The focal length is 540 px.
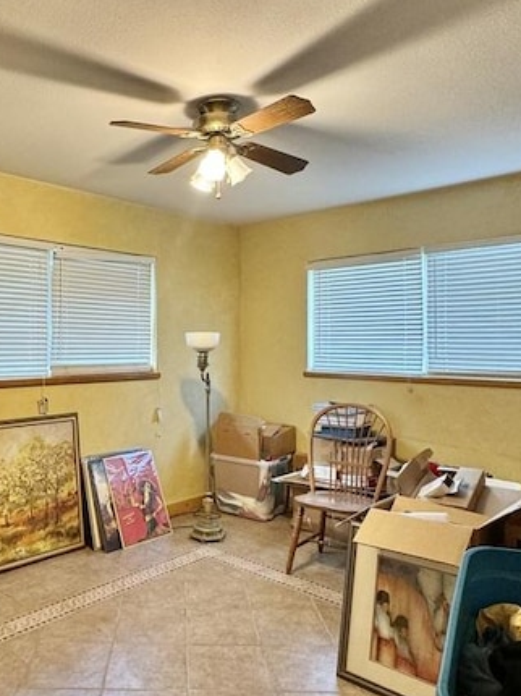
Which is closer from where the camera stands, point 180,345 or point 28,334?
point 28,334

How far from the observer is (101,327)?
376 centimetres

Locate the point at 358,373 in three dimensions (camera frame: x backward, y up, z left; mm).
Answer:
(-4265, -177, -688)

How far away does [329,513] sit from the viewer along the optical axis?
3.31 m

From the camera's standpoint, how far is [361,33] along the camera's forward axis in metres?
1.85

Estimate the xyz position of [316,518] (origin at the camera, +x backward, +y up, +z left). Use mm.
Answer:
(-4195, -1264, -365)

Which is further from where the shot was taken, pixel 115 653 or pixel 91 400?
pixel 91 400

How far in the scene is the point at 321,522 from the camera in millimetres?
3716

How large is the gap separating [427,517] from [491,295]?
1.88 metres

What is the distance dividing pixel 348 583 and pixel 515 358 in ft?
6.52

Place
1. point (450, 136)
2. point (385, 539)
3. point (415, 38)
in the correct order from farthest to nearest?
1. point (450, 136)
2. point (385, 539)
3. point (415, 38)

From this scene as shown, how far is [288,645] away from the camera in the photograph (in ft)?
8.35

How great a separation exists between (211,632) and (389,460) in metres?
1.65

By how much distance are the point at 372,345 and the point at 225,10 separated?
2.92m

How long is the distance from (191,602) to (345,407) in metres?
1.72

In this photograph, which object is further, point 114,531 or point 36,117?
point 114,531

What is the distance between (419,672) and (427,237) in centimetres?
269

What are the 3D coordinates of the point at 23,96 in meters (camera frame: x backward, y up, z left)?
(-2.10, 1.07, 1.01)

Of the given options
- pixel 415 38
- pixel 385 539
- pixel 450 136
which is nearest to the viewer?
pixel 415 38

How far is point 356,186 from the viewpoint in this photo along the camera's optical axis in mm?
3720

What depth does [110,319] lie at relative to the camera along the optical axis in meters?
3.83

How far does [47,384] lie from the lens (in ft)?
11.2

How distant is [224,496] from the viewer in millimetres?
4408
